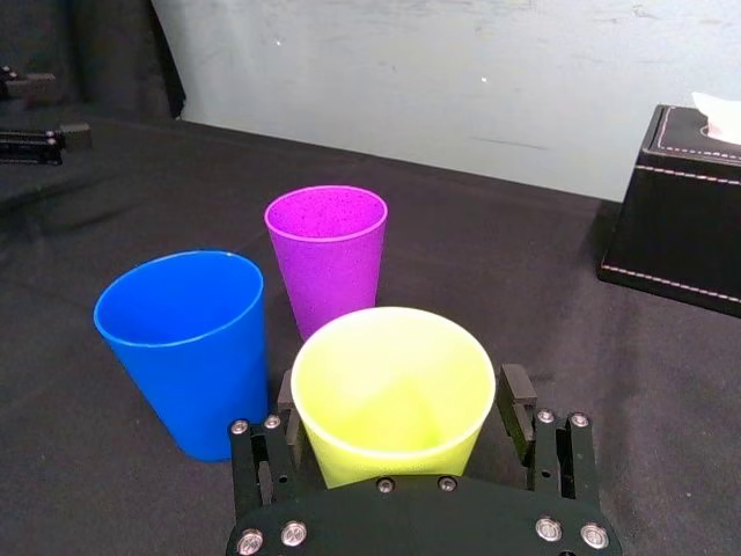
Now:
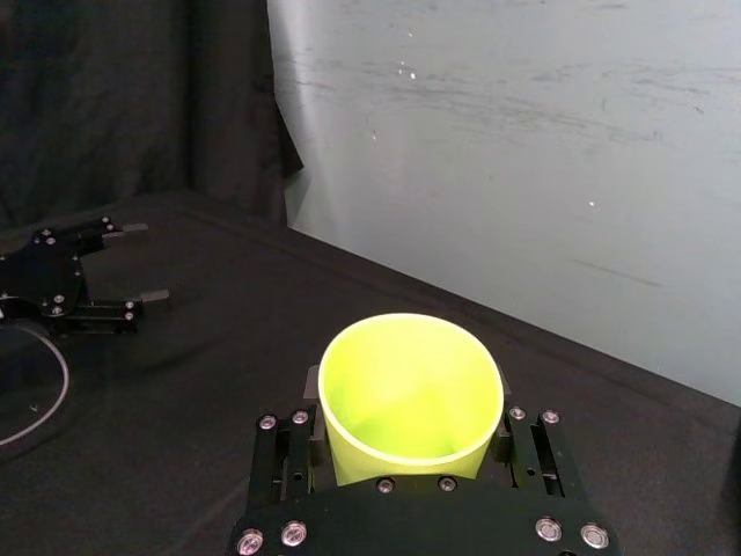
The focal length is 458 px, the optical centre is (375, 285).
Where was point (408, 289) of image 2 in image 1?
[323, 154]
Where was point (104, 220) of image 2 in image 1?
[4, 67]
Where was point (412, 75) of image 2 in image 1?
out of view
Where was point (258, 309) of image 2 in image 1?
[181, 178]
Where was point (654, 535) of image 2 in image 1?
[534, 269]
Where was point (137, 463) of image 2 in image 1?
[82, 282]
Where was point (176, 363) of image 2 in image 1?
[105, 219]
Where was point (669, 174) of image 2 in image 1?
[545, 40]
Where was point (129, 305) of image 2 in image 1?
[50, 133]
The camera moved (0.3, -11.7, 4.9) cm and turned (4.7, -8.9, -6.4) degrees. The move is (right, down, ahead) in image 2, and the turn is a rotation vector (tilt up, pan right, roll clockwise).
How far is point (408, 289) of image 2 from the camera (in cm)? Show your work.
Match in image 1: (323, 154)
Lens distortion: small
With the camera's turn undone = (323, 154) rotated by (-4.7, 8.9, 6.4) degrees = (407, 193)
Disparity in y = 193 − 289 = -96 px
Pixels from centre = 193 − 285 = -92 px
Depth = (focal length × move down − pixels from centre × move ahead) ÷ disparity = (458 × (-11.7) − (-92) × 4.9) ÷ (-96) = (-5358.6 − (-450.8)) ÷ (-96) = -4907.8 ÷ (-96) = 51.1 cm
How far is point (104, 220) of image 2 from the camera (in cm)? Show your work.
Match in image 1: (4, 67)
Lens distortion: small
With the camera's turn undone = (4, 67) rotated by (-4.7, 8.9, 6.4) degrees = (140, 99)
Disparity in y = 99 − 220 = -121 px
Pixels from centre = 99 − 285 = -186 px
Depth = (focal length × move down − pixels from centre × move ahead) ÷ disparity = (458 × (-11.7) − (-186) × 4.9) ÷ (-121) = (-5358.6 − (-911.4)) ÷ (-121) = -4447.2 ÷ (-121) = 36.8 cm
